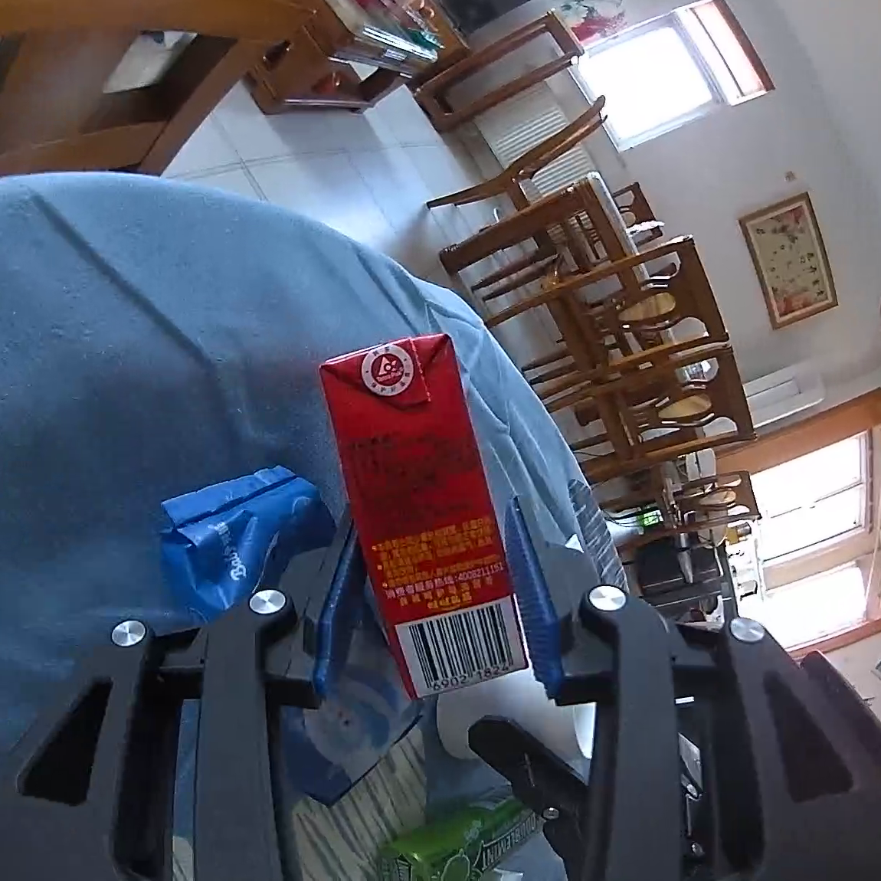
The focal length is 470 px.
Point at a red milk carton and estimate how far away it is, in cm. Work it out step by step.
Position in the image: (430, 522)
Edge pixels: (356, 532), (491, 498)
Apparent size = √((491 − 356)² + (532 − 498)²) = 139 px
Actual size ≈ 3.1 cm
Depth = focal length × actual size ÷ apparent size = 470 × 3.1 ÷ 139 = 10.5 cm
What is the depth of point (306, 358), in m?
0.15
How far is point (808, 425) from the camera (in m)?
3.01
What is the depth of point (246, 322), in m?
0.13
